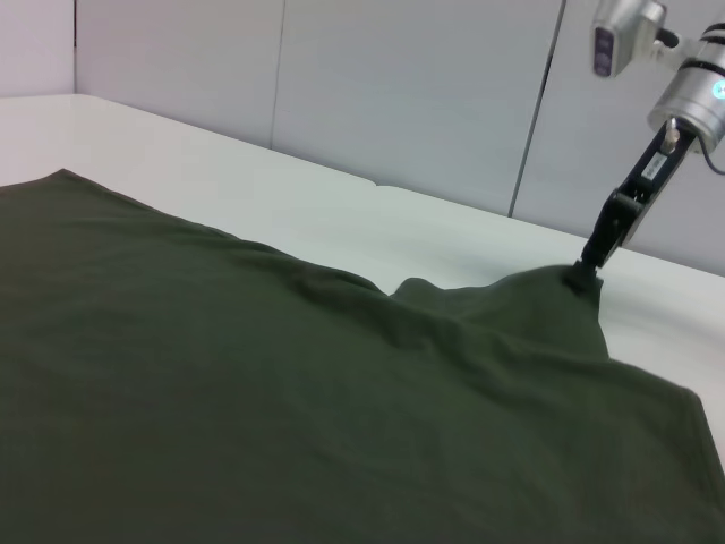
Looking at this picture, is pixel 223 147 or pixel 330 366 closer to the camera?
pixel 330 366

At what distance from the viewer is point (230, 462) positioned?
36.6 centimetres

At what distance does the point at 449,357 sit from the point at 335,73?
572 mm

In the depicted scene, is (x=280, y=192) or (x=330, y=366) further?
(x=280, y=192)

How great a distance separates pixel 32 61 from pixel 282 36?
409 millimetres

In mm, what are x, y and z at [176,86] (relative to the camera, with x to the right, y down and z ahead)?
(-276, -294, 1075)

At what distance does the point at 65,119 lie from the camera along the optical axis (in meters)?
0.993

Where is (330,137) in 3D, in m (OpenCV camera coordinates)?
(-0.035, -0.198, 0.982)

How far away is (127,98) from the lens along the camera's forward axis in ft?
3.680

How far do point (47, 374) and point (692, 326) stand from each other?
1.761ft

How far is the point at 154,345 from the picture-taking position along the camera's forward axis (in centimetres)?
46.4

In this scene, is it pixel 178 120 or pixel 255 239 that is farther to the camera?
pixel 178 120

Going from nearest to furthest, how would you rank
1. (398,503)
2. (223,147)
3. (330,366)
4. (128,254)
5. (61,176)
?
(398,503) → (330,366) → (128,254) → (61,176) → (223,147)

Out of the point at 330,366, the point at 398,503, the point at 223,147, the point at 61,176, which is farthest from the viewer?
the point at 223,147

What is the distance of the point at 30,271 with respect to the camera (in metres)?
0.538

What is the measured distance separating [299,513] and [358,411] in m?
0.098

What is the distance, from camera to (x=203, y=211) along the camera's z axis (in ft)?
2.398

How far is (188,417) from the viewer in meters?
0.397

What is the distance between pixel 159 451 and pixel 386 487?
12.1 cm

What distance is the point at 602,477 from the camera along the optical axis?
15.73 inches

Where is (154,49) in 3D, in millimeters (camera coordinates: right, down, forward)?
(-308, -350, 1071)

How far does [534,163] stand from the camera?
2.821 feet

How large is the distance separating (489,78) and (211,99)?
1.425ft
